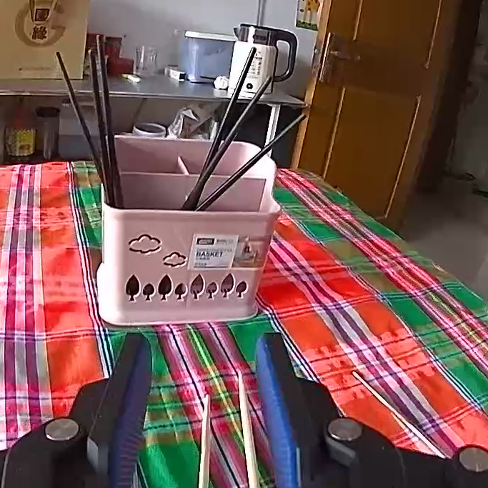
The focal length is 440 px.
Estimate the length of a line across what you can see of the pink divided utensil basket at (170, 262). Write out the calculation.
Real size: about 17.2 cm
Edge pixels: (182, 322), (196, 140)
Size in pixels = sqrt((196 - 182)^2 + (322 - 140)^2) = 183 px
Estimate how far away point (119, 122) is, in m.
1.653
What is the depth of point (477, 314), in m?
0.448
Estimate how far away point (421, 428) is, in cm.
29.9
